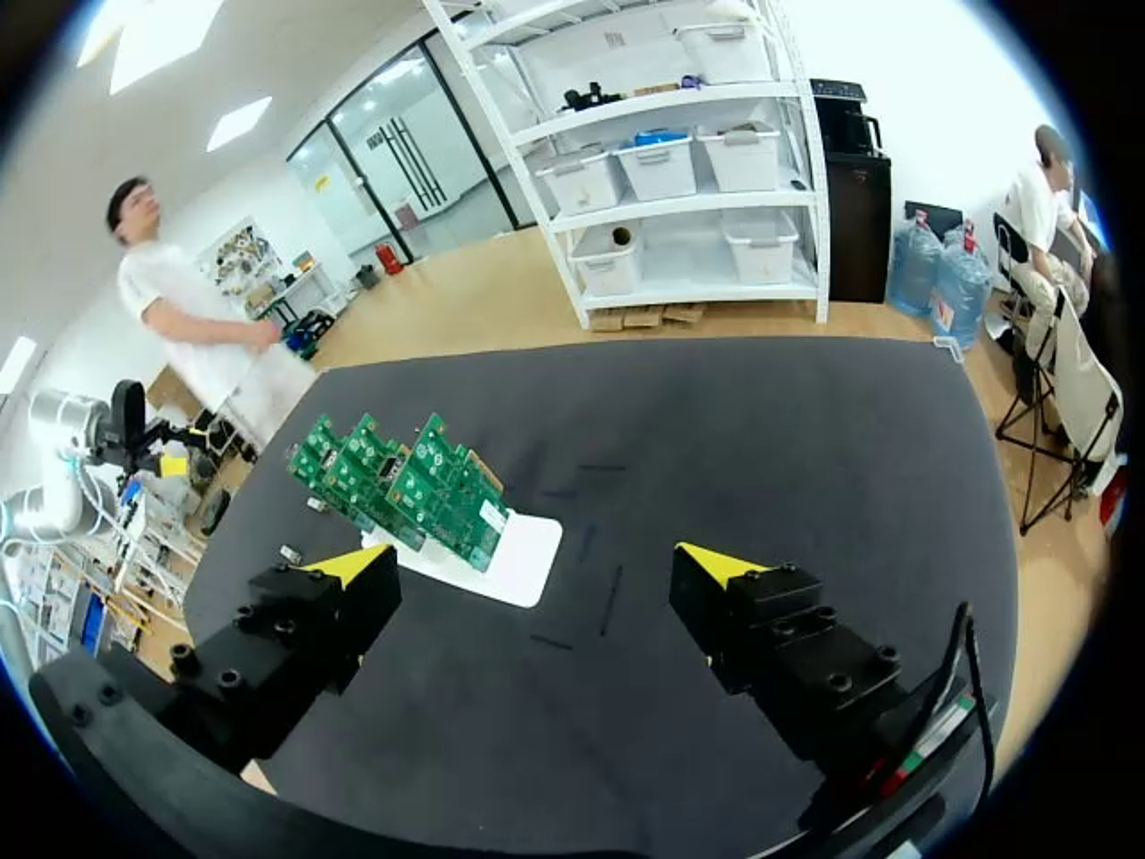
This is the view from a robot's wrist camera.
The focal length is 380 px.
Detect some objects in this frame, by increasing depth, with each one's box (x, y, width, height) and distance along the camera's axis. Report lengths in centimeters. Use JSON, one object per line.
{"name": "green circuit board", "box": [290, 413, 218, 158], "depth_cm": 23.6}
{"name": "white storage bin", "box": [698, 122, 80, 69], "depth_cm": 93.1}
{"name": "white metal shelf", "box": [551, 168, 267, 65], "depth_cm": 109.3}
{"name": "white storage bin", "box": [615, 134, 81, 68], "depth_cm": 109.7}
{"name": "white storage bin", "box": [723, 209, 75, 76], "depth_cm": 117.9}
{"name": "white storage bin", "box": [535, 147, 88, 68], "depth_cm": 122.3}
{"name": "white storage bin", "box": [569, 224, 73, 73], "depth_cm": 151.4}
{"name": "white metal shelf", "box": [581, 238, 237, 72], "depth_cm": 154.9}

